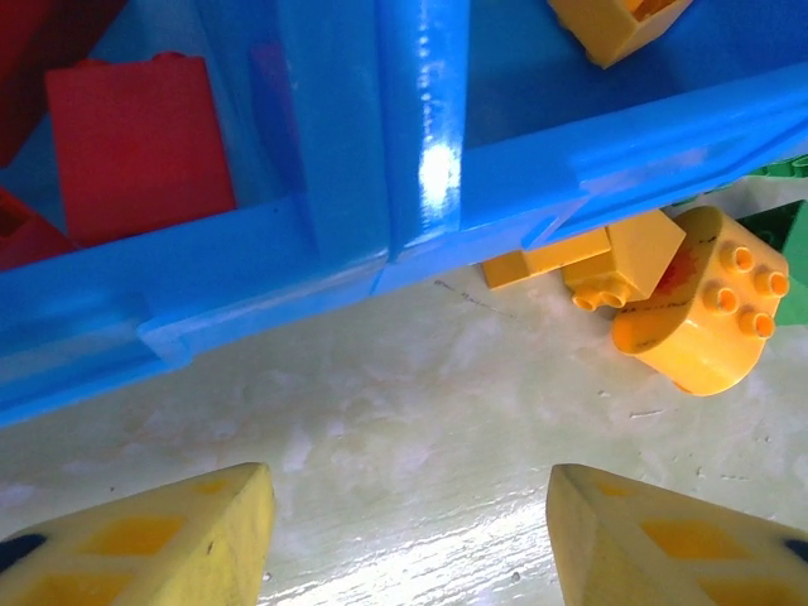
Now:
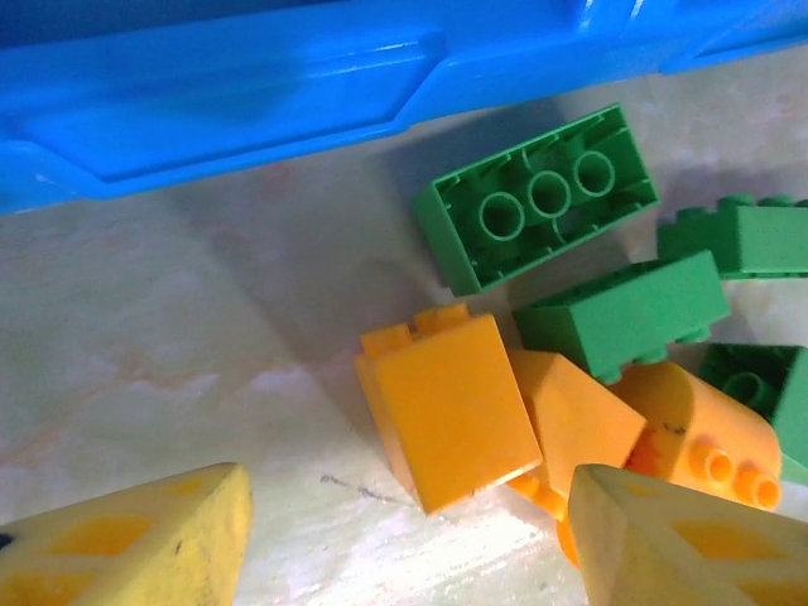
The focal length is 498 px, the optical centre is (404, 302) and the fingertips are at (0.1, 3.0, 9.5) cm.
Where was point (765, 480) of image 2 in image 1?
[777, 274]
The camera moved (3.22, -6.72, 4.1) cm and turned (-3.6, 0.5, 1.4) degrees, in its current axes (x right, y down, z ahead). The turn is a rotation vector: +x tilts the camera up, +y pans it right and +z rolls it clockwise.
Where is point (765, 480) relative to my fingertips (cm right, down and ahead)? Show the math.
In image 1: (777, 274)
Lens distortion: small
With the camera's turn undone = (777, 274) rotated by (3.6, -0.5, -1.4) degrees = (771, 234)
Disparity in y = 234 - 480 = -246 px
Pixels from centre = 234 - 302 = -68 px
Depth = (focal length × move down - pixels from centre × move ahead) / disparity = (498 × (-6.72) - (-68) × 4.1) / (-246) = (-3346.56 - (-278.8)) / (-246) = -3067.76 / (-246) = 12.5 cm
Right of the camera = (x - centre x) × depth / focal length = (765 - 404) × 12.5 / 498 = 9.1 cm
Down from the camera = (y - centre y) × depth / focal length = (480 - 302) × 12.5 / 498 = 4.5 cm
Offset = (right, down, depth) - fingertips = (9.1, 4.5, 12.5) - (0.1, 3.0, 9.5) = (9.0, 1.5, 3.0) cm
Between the fingers? no
